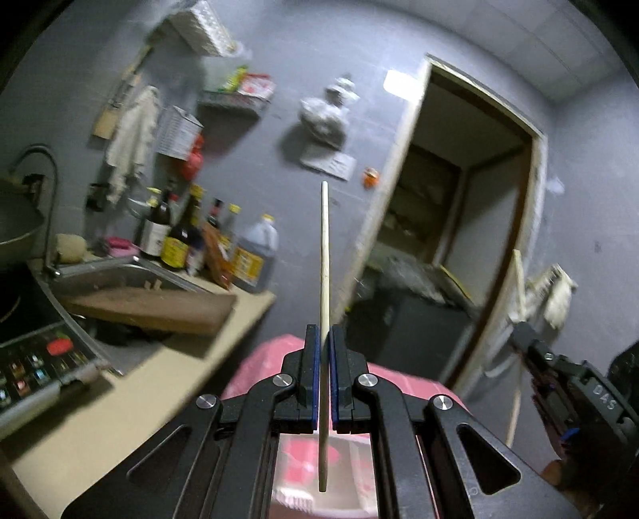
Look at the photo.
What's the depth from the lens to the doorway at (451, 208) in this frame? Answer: 1.97m or so.
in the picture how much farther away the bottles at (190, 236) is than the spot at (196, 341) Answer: 0.27m, approximately.
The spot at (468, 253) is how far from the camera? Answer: 1.58m.
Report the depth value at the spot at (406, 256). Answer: That's 2.15m.
